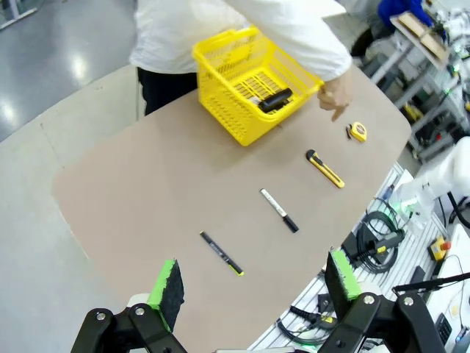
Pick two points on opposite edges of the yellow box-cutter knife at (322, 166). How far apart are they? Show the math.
Physical span ~ 14.6 cm
Edges: (307, 151), (342, 187)
Apparent span = sqrt((342 - 307)**2 + (187 - 151)**2) = 50 px
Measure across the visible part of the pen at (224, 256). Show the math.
Physical span ~ 13.3 cm
Edges: (200, 233), (242, 274)
Apparent span = sqrt((242 - 200)**2 + (274 - 233)**2) = 59 px
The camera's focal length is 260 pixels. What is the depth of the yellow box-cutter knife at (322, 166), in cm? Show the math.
Distance from the camera = focal length * physical span / apparent span = 260 * 14.6 / 50 = 75.9 cm
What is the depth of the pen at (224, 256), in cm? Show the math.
Distance from the camera = focal length * physical span / apparent span = 260 * 13.3 / 59 = 58.6 cm
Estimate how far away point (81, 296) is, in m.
1.193
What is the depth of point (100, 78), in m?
1.685
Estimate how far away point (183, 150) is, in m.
0.652
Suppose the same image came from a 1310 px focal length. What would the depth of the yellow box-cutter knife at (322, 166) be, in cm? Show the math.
Distance from the camera = focal length * physical span / apparent span = 1310 * 14.6 / 50 = 382.5 cm
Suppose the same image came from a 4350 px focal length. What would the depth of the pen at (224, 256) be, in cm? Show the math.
Distance from the camera = focal length * physical span / apparent span = 4350 * 13.3 / 59 = 980.6 cm
